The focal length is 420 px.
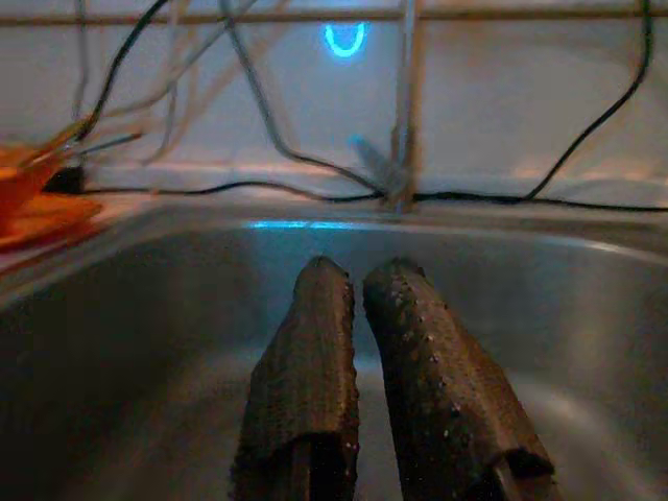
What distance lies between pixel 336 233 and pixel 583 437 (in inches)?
11.46

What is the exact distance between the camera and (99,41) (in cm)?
47.0

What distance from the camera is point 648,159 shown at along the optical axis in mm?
453

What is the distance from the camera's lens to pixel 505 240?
39.7cm

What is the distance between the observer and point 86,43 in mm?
473

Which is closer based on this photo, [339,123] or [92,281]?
[92,281]

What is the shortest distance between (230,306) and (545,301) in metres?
0.310

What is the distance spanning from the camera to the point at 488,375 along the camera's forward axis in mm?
64

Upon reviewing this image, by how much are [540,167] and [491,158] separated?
0.056 meters

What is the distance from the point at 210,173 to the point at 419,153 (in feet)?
0.835

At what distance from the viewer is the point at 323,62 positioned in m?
0.457

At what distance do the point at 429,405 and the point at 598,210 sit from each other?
48.1cm

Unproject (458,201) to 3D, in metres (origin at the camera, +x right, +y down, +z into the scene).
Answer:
(0.144, -0.049, 0.474)

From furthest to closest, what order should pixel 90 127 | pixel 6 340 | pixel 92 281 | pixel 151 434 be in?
pixel 90 127 → pixel 151 434 → pixel 92 281 → pixel 6 340

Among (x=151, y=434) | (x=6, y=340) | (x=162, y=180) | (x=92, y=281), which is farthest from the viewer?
(x=162, y=180)

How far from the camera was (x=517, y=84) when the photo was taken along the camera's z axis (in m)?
0.445

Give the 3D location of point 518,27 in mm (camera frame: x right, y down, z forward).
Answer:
(193, -226, 428)

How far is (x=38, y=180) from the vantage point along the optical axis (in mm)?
336

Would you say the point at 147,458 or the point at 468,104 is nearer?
the point at 147,458

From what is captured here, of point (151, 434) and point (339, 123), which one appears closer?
point (151, 434)

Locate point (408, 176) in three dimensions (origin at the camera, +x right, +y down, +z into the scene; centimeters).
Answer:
(7.5, -6.7, 40.8)

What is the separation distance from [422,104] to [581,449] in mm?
371

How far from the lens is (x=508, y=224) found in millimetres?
410
